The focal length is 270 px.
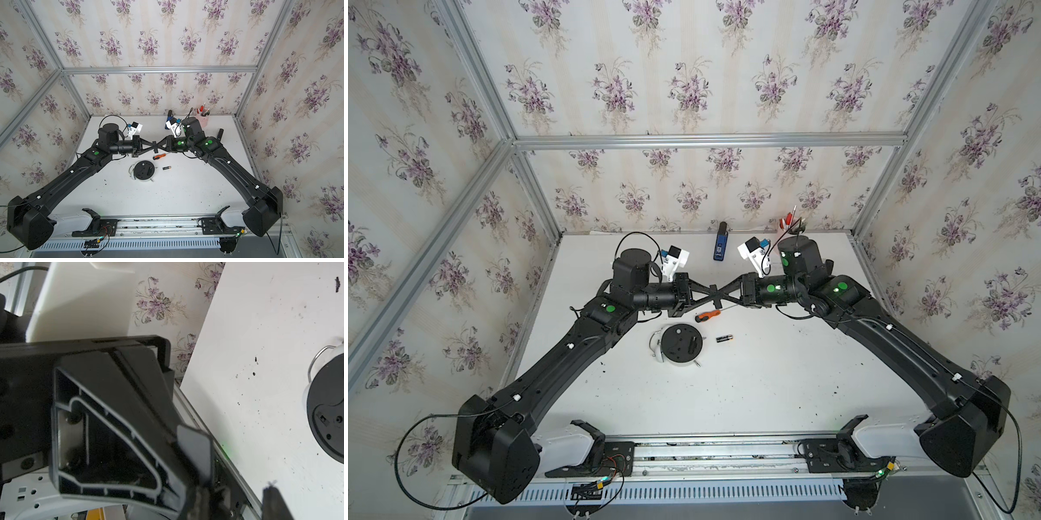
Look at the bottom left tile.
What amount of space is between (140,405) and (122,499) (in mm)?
37

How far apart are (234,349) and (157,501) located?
482 millimetres

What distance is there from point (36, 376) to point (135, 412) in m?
0.052

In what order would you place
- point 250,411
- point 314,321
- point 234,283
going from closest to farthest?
point 314,321, point 250,411, point 234,283

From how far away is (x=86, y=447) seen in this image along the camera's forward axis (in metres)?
0.141

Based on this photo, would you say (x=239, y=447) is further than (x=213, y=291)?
No

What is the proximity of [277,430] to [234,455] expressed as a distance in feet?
0.372

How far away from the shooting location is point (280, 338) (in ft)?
1.467

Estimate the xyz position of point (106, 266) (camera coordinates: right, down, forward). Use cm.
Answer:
(-2.7, -4.9, 11.7)

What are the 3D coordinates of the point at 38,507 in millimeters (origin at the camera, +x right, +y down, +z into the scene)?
(-167, 136, 428)

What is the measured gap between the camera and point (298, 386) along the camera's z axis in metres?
0.405

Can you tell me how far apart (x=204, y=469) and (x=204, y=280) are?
2.231ft

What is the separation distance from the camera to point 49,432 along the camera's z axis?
0.150 m

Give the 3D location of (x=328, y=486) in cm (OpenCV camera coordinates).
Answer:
(21.0, 11.9, 35.2)

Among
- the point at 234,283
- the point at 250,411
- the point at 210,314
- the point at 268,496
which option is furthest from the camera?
the point at 210,314

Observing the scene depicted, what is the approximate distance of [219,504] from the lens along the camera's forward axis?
0.098 m

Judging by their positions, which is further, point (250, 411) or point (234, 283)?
point (234, 283)

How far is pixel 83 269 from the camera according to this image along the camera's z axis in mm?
126

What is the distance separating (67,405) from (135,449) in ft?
0.129

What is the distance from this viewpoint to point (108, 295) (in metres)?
0.138

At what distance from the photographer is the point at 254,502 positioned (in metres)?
0.469

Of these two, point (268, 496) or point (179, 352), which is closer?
point (268, 496)

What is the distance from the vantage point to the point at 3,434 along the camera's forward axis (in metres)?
0.144
